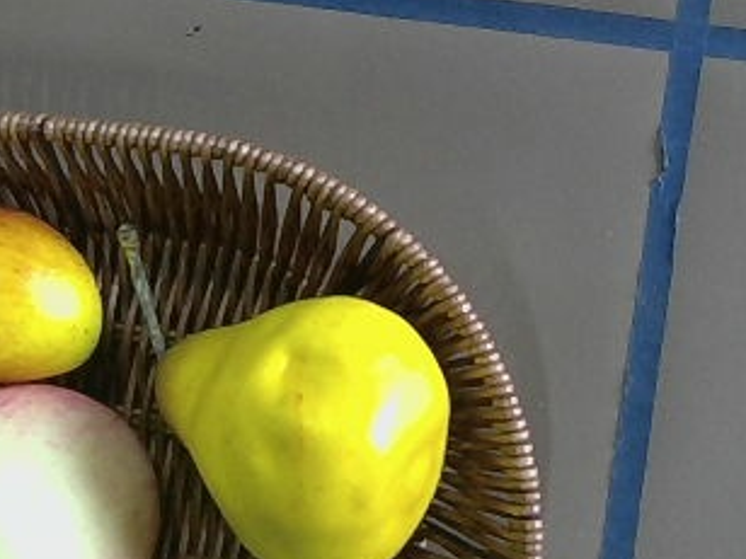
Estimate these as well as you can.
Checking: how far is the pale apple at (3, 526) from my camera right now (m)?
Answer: 0.288 m
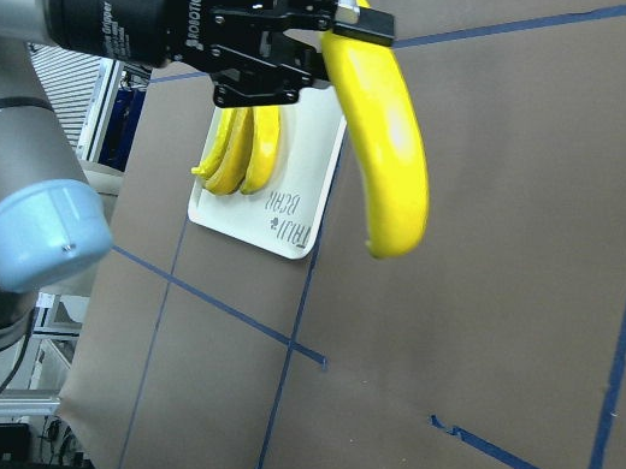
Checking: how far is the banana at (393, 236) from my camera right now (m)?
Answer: 0.361 m
